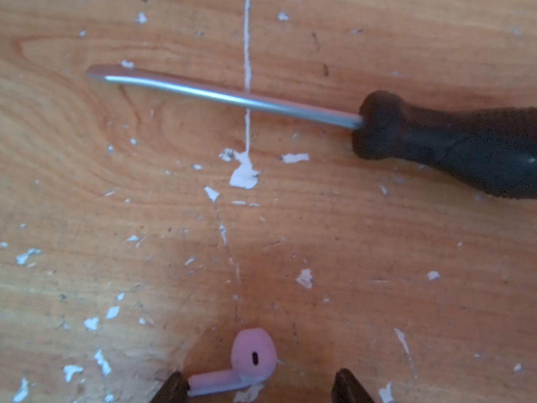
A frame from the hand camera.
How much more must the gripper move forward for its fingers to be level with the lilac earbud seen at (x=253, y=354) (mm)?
6 millimeters
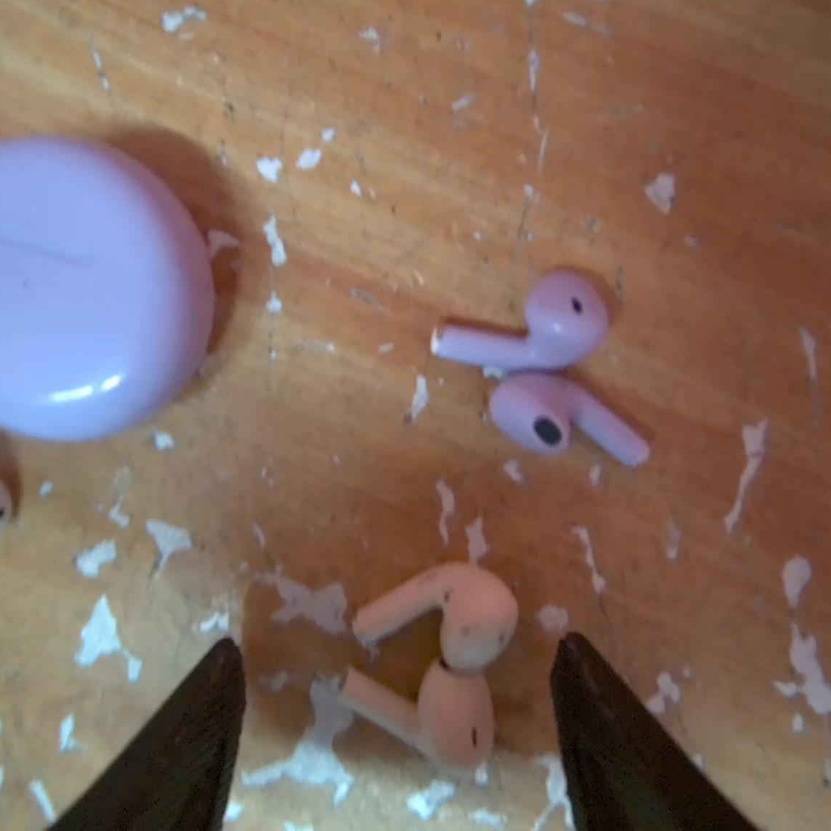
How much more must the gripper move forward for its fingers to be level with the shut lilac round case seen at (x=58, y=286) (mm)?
16 millimeters
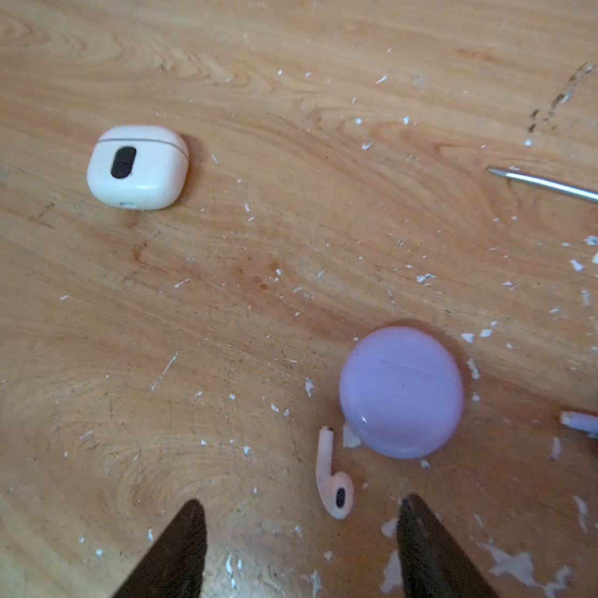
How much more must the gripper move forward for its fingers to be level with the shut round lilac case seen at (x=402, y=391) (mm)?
51 millimeters
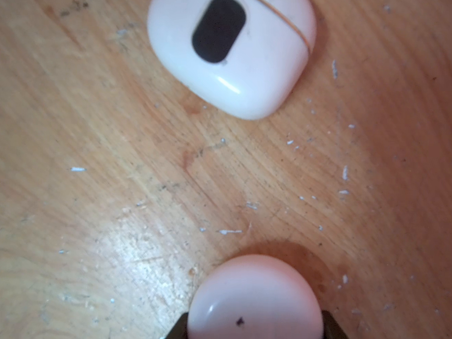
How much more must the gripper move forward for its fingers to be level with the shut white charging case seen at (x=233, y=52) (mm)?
20 millimeters
